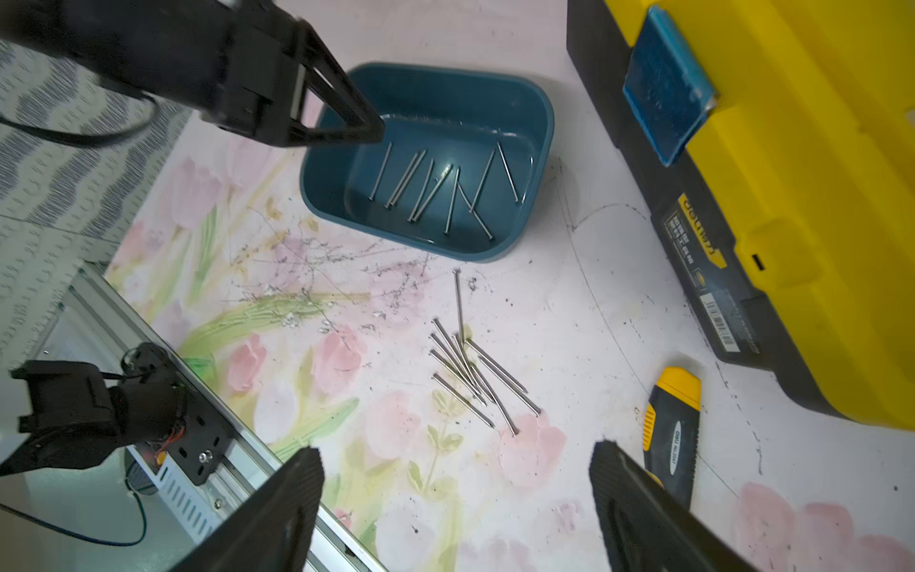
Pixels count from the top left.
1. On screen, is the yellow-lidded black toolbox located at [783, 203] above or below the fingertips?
In the frame, the yellow-lidded black toolbox located at [783, 203] is above the fingertips.
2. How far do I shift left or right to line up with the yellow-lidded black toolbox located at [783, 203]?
Best guess: 143 millimeters to the right.
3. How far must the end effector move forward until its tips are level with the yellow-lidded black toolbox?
78 millimeters forward.
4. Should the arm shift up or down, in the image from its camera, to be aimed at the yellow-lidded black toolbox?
Up, as the camera sees it.
